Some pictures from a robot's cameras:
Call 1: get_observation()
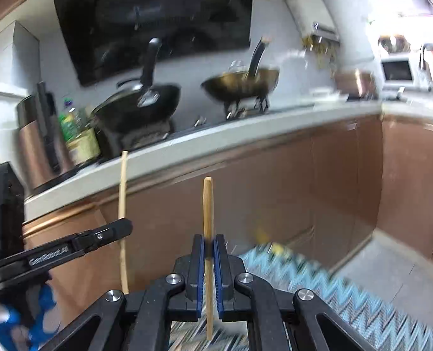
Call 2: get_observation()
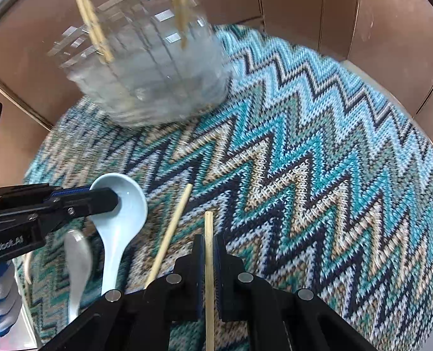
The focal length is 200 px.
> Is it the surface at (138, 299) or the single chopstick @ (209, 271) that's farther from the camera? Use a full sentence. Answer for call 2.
Comparing the single chopstick @ (209, 271) and the surface at (138, 299), the more distant object is the single chopstick @ (209, 271).
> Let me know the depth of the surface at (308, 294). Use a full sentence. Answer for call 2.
The camera's distance to the surface at (308, 294) comes out to 6.1 centimeters.
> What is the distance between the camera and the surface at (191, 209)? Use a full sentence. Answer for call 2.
Measured from the camera, the surface at (191, 209) is 15.5 centimeters away.
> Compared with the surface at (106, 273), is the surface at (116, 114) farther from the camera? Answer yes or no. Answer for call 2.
Yes.
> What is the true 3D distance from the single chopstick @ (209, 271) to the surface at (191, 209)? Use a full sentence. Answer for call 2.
The 3D distance between the single chopstick @ (209, 271) and the surface at (191, 209) comes to 5.7 centimeters.
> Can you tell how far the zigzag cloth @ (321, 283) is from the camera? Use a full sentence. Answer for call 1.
Looking through the camera, the zigzag cloth @ (321, 283) is about 33.9 centimeters away.
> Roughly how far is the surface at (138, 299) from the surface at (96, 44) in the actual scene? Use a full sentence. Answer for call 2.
The actual distance between the surface at (138, 299) and the surface at (96, 44) is close to 16.7 centimeters.
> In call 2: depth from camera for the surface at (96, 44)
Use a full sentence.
In camera coordinates, the surface at (96, 44) has a depth of 10.1 centimeters.
